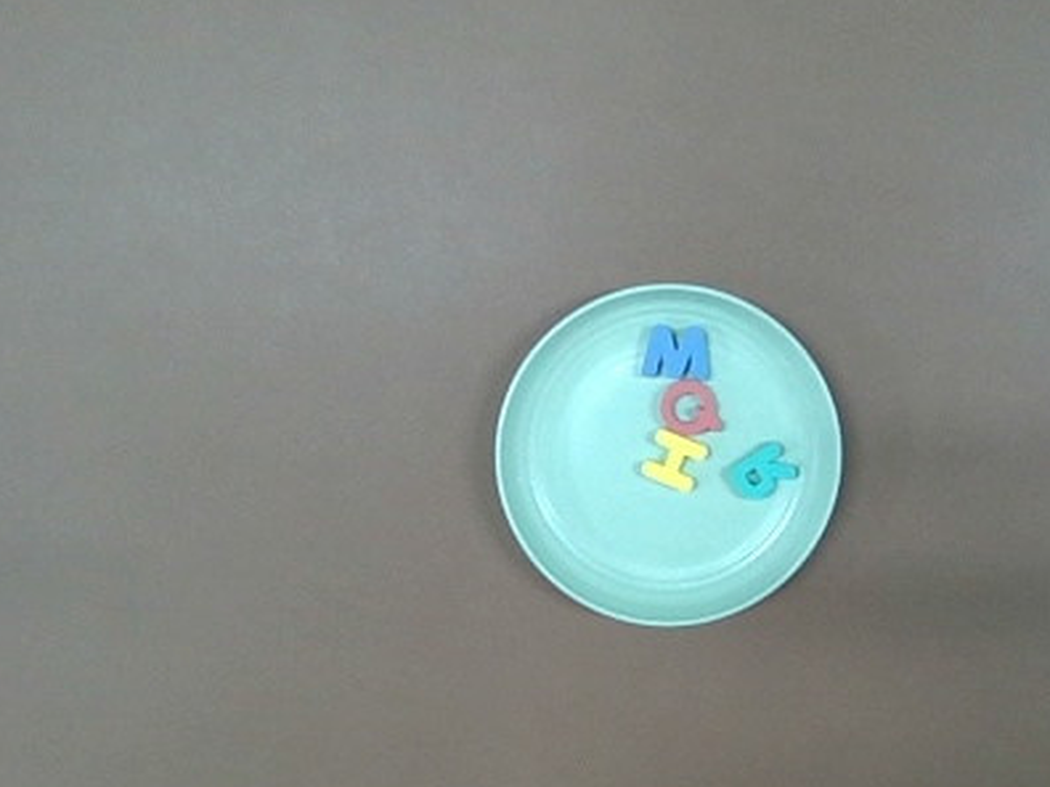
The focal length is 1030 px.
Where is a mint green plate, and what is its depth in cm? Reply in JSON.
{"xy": [642, 549], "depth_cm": 62.5}
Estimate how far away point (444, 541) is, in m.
0.633
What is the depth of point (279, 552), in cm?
63.7
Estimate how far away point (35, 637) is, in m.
0.651
